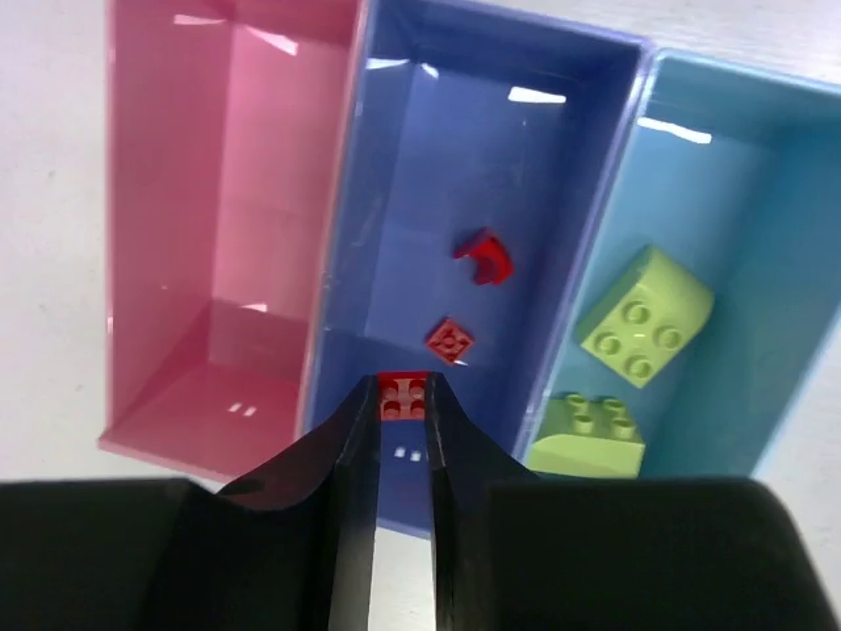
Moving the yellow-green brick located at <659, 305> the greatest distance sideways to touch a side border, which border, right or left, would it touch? Left.
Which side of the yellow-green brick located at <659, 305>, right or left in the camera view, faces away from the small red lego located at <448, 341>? Right.
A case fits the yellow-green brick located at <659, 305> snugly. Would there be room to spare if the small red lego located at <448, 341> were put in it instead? Yes.
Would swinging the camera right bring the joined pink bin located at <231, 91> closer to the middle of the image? No.
